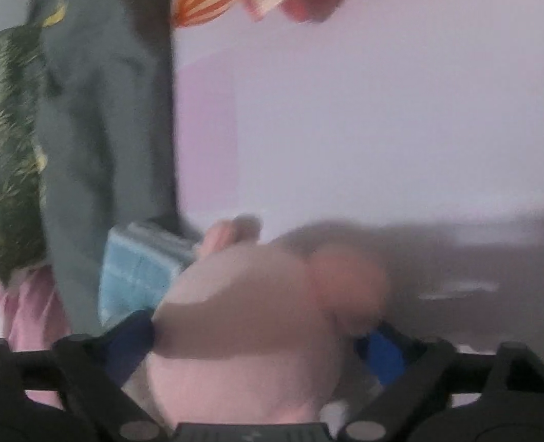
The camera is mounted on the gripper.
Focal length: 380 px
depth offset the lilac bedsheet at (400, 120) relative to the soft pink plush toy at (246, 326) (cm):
3
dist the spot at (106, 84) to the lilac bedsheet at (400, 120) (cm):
20
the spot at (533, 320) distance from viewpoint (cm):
11
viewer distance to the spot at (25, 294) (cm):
39
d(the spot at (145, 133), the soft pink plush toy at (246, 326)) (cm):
17
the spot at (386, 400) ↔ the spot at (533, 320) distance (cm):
9
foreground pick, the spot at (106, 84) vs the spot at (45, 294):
spot at (106, 84)
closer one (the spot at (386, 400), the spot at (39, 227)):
spot at (386, 400)
